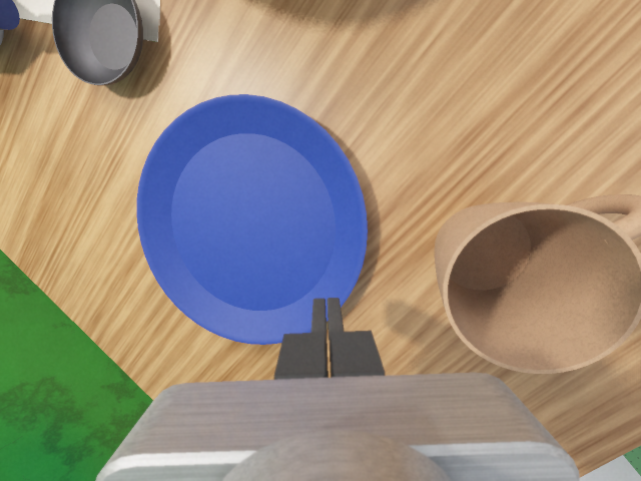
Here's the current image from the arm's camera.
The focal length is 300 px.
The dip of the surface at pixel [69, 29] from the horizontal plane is 45 degrees.
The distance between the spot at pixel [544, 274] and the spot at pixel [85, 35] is 39.6 centimeters.
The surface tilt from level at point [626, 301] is 89 degrees.
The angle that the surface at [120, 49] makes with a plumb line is 90 degrees.
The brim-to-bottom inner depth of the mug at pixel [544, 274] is 8.6 centimeters.
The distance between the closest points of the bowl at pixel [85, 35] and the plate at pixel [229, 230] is 5.0 centimeters.
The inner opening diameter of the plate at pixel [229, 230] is 19.9 centimeters.
